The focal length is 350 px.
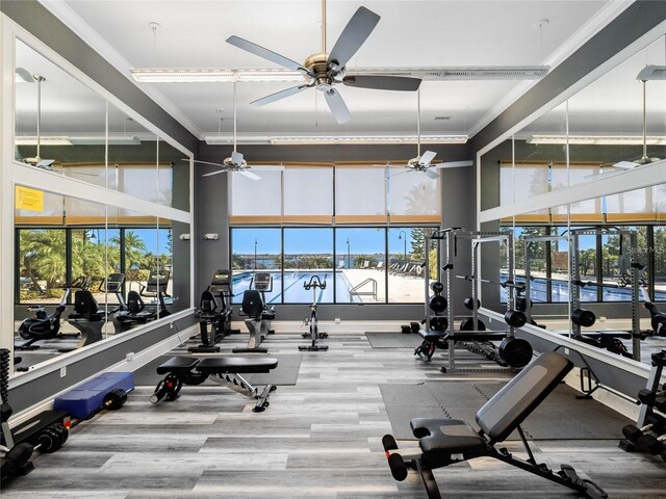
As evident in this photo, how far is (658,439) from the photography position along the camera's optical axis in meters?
2.77

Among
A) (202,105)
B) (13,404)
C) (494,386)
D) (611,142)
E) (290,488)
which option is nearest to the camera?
(290,488)

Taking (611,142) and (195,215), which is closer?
(611,142)

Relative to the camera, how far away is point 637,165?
3.25 metres

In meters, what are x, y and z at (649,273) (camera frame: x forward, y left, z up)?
(3.36, -3.07, -0.24)

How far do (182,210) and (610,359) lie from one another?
21.7ft

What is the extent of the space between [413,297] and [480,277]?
55.5 inches

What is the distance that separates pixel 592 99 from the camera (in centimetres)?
381

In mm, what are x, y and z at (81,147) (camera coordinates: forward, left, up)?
(3795, 2744, 1119)

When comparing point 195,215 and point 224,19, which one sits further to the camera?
point 195,215

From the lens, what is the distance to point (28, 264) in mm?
3119

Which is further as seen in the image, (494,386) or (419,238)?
(419,238)

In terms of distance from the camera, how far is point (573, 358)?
4.14 m

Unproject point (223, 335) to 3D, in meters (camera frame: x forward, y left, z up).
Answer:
(6.62, 2.09, -1.64)

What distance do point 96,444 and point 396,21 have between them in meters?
5.00

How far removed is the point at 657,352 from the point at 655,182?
4.83 ft

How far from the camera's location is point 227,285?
652 cm

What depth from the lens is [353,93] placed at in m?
5.34

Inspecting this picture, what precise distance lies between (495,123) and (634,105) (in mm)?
2910

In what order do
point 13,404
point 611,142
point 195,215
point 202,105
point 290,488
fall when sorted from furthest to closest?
point 195,215 > point 202,105 > point 611,142 > point 13,404 > point 290,488

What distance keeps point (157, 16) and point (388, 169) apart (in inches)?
180

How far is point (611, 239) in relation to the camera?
3.75 meters

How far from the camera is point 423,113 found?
623 centimetres
